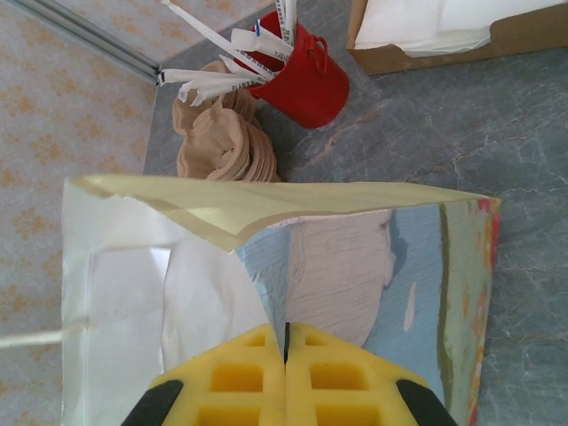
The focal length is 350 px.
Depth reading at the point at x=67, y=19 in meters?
0.673
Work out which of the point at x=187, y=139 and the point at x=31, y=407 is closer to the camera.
point at x=187, y=139
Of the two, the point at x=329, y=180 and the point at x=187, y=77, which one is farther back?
point at x=329, y=180
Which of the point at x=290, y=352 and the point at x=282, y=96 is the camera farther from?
point at x=282, y=96
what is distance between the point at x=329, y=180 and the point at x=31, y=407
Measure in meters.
0.668
